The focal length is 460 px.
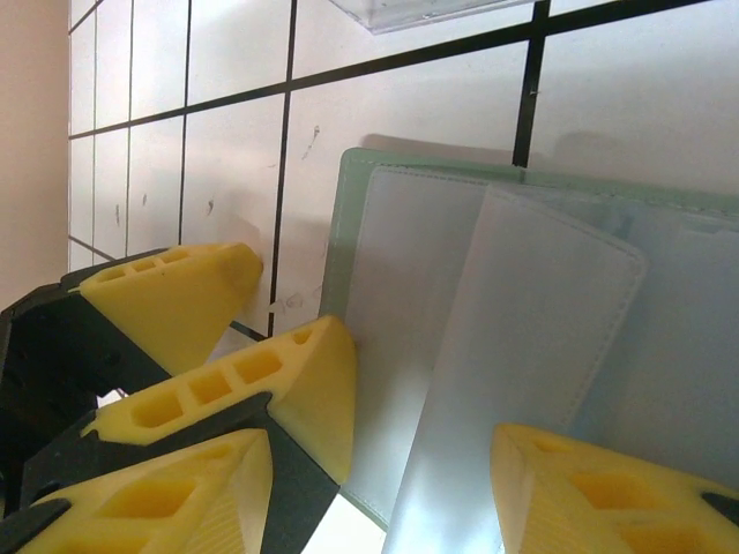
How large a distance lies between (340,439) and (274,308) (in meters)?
0.082

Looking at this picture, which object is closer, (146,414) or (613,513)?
(613,513)

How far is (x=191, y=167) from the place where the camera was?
0.239m

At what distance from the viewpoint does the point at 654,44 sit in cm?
8.3

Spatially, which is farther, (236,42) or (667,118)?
(236,42)

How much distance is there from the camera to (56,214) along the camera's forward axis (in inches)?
20.07

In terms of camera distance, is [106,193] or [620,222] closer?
[620,222]

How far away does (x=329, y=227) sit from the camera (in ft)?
0.507

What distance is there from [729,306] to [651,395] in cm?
1.9

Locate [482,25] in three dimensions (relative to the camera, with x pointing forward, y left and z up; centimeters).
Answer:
(10.9, -2.7, 6.2)

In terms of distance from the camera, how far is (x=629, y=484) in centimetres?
6.9

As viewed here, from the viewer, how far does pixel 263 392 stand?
0.325 feet

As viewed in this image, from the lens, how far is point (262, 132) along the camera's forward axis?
0.185 meters

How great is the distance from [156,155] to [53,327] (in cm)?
15.3

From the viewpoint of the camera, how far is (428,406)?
10.5 cm

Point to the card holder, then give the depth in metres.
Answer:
(485, 289), 0.094 metres

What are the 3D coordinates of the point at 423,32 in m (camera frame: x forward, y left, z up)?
(0.122, -0.015, 0.067)

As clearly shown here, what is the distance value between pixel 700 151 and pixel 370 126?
0.087 meters
